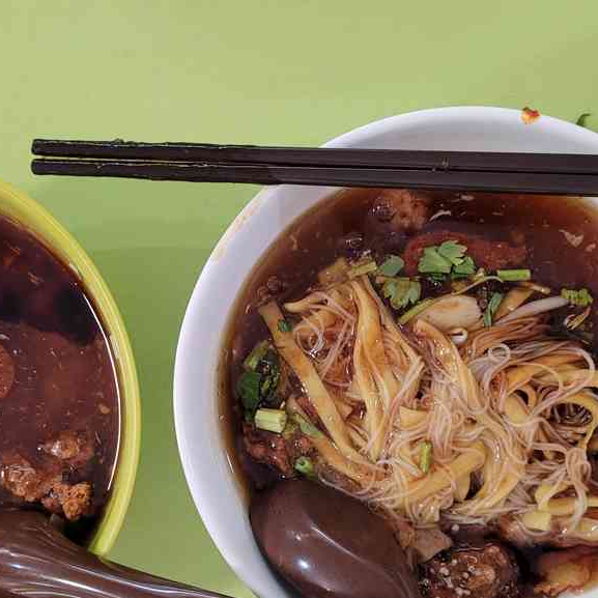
Euclidean distance the brown plastic spoon at pixel (116, 589) to the braised meat piece at pixel (472, 579) (millimeters): 133
